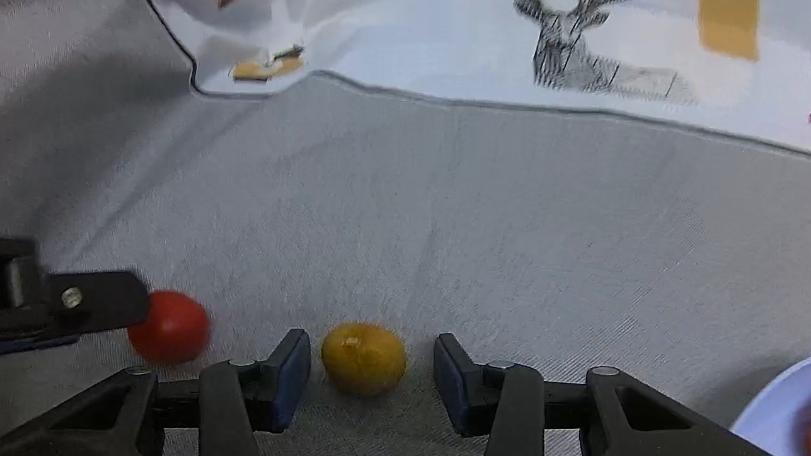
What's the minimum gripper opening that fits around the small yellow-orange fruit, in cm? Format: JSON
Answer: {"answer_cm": 2.9}
